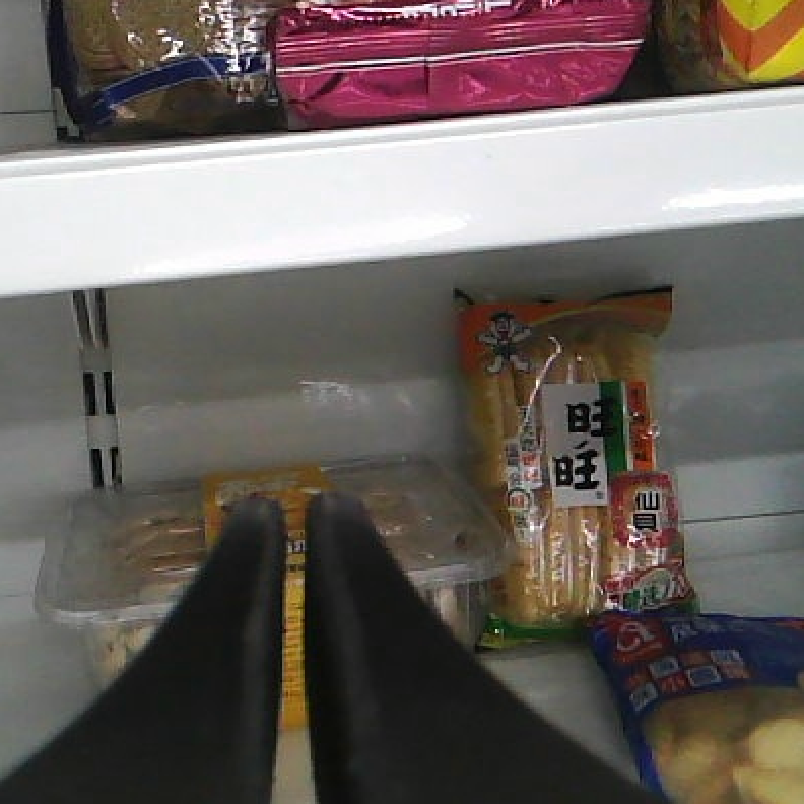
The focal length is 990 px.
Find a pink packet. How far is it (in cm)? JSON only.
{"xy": [480, 47], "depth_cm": 33.1}
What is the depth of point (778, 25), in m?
0.290
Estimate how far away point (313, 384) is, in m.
0.622
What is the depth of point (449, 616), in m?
0.514
